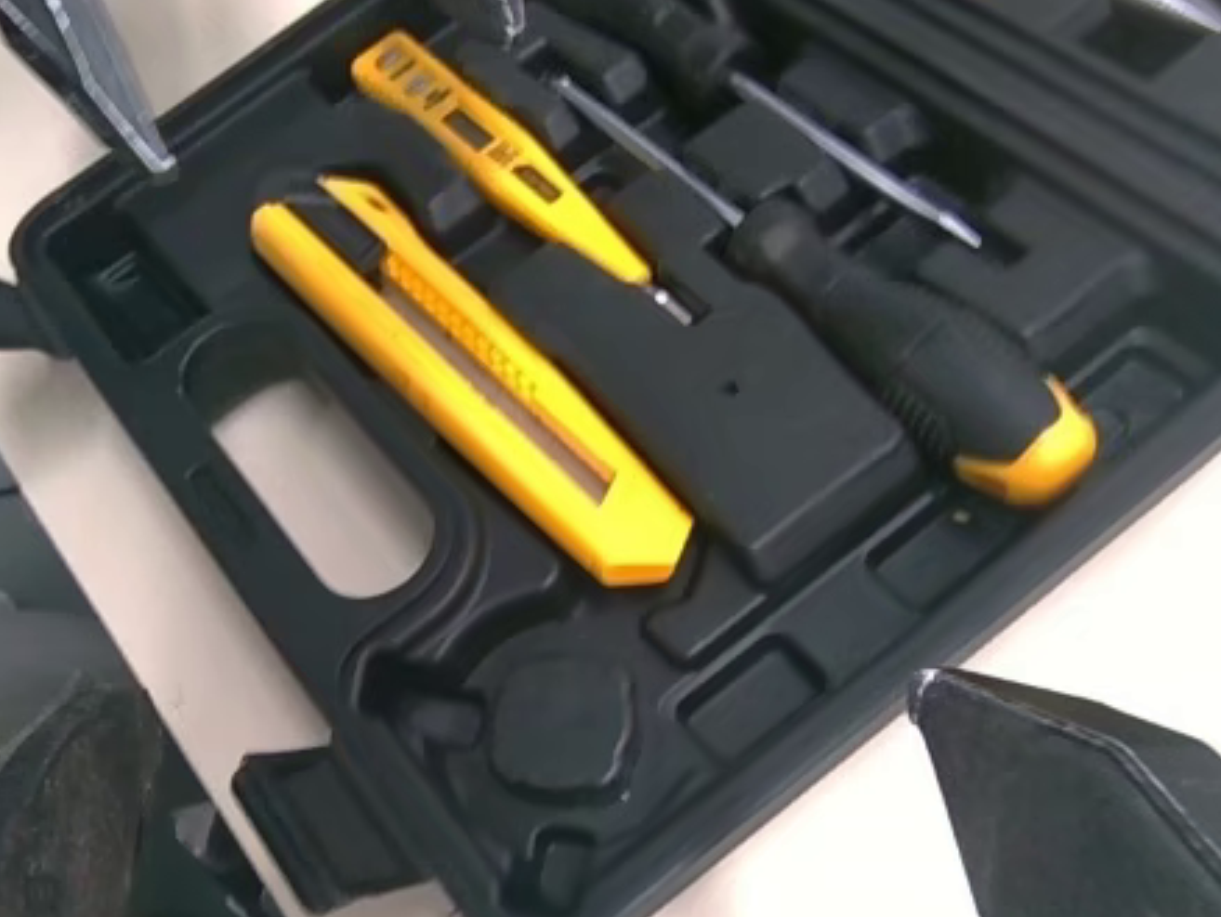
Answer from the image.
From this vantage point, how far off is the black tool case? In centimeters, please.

20.1

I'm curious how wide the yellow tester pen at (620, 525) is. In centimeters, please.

2.7

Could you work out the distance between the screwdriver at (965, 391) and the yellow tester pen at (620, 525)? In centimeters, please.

6.8

